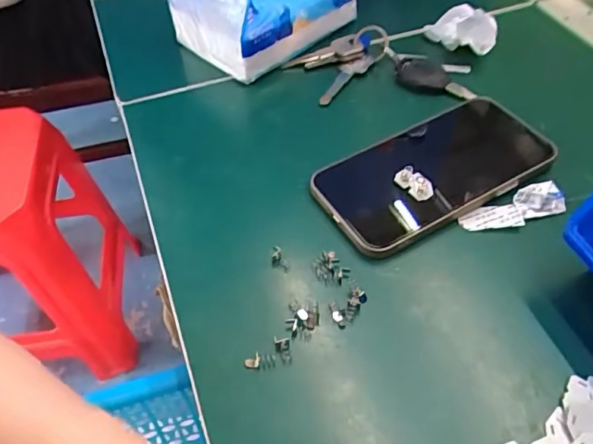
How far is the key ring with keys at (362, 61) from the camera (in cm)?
41.6
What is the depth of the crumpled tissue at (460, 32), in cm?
42.3
